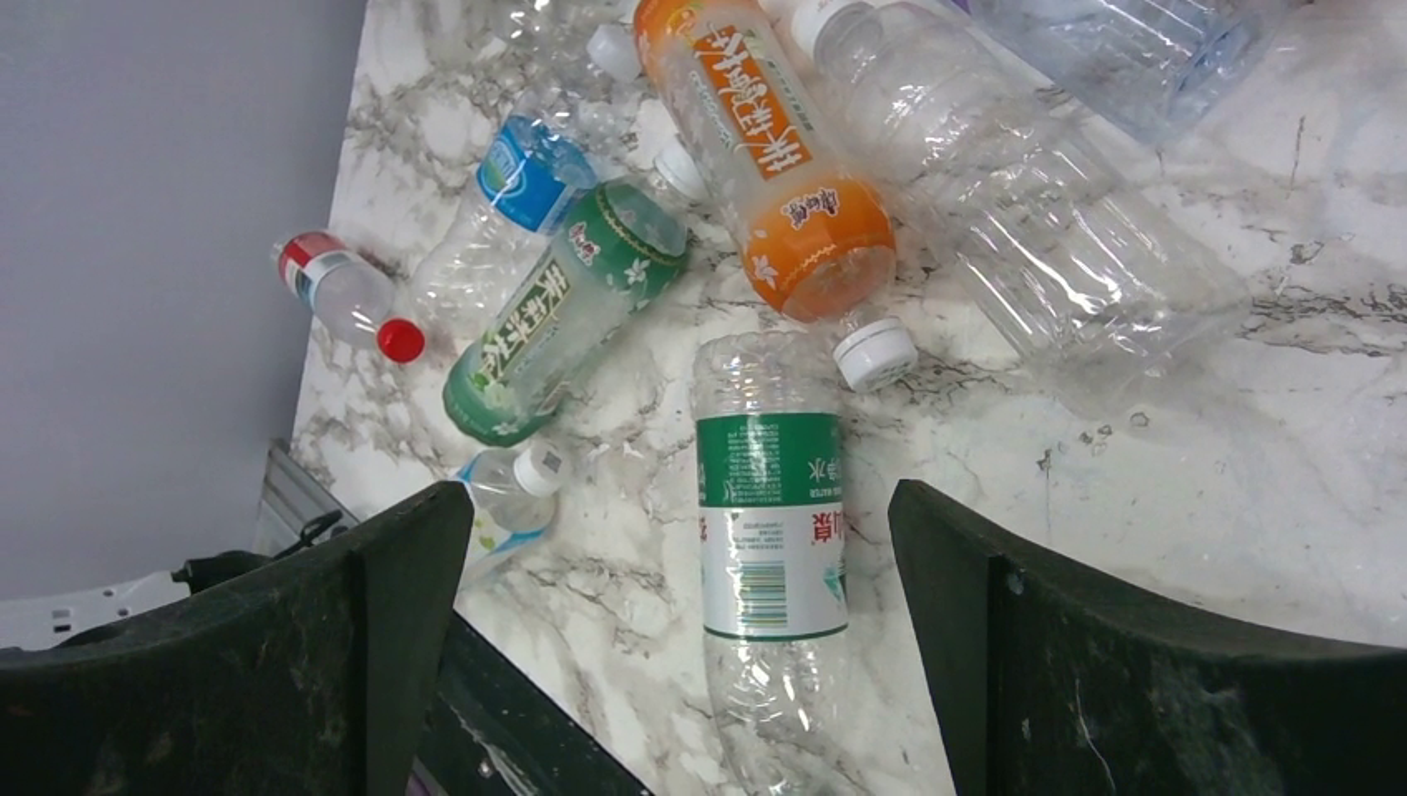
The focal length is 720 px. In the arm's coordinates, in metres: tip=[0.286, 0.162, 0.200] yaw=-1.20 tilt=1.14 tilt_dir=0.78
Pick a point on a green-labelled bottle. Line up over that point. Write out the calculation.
Green-labelled bottle: pixel (769, 514)
Where the gripper would land: (991, 485)
Offset right in the image: about -0.069 m
Offset up in the image: about -0.012 m
Image right, in the arm's axes = (cos(yaw), sin(yaw)) = (cos(-1.20), sin(-1.20)) = (0.362, -0.932)
Image up, in the arm's axes = (-sin(yaw), cos(yaw)) = (0.932, 0.362)
Move = offset right * image right + offset up * image up = -0.069 * (0.362, -0.932) + (-0.012) * (0.932, 0.362) = (-0.036, 0.060) m
Target = tip + move = (0.286, 0.162) + (-0.036, 0.060) = (0.250, 0.222) m
Distance to move = sqrt((-0.036)^2 + 0.060^2) = 0.070 m
Lined up already (within 0.02 m)? 0.070 >= 0.02, so no
